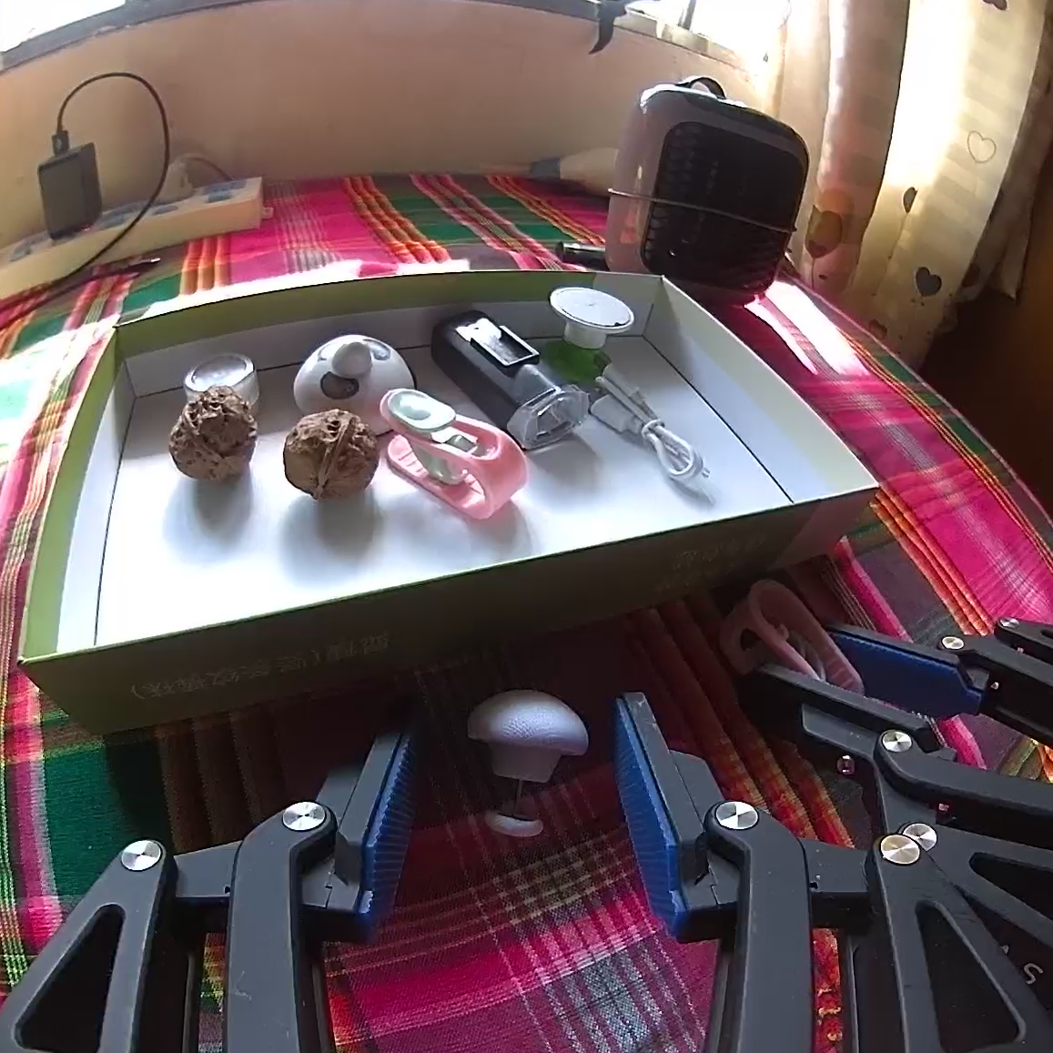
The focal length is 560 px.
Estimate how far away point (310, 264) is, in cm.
27.1
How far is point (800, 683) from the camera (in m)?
0.123
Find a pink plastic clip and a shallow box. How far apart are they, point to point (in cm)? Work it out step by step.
Pink plastic clip: at (464, 462), depth ~ 15.2 cm
Shallow box: at (177, 598), depth ~ 13.3 cm
Difference in the image plane ~ 8.7 cm
Depth difference = 15.2 - 13.3 = 1.9 cm
Total distance = sqrt(difference in the image plane**2 + depth difference**2) = sqrt(8.7**2 + 1.9**2) = 8.9 cm
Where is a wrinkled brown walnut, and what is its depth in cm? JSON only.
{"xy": [333, 454], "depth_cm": 14.5}
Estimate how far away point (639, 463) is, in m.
0.197
